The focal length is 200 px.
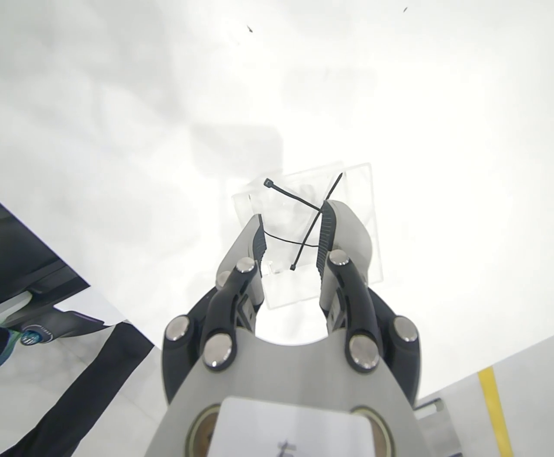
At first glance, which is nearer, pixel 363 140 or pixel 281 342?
pixel 363 140

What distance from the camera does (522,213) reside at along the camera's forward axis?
0.191 meters

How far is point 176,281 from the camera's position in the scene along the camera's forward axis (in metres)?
0.186

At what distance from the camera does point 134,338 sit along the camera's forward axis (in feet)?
2.474

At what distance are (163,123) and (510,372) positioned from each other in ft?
7.561

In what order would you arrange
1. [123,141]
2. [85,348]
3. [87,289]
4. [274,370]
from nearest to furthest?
[274,370] < [123,141] < [87,289] < [85,348]

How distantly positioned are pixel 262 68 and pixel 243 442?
18.7 cm

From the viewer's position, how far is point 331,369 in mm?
54

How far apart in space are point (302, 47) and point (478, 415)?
2.485 meters

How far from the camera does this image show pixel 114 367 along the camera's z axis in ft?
2.263

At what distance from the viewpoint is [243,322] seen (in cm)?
7.2

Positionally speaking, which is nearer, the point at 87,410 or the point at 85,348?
the point at 87,410

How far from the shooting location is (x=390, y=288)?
0.680 ft

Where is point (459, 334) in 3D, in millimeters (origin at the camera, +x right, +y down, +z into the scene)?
(201, 146, 234)

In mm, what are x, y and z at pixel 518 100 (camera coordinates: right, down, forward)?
(188, -95, 160)

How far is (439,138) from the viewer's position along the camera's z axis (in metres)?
0.165

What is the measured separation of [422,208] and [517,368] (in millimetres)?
2112

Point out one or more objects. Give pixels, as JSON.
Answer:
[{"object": "zip tie", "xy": [313, 226]}]
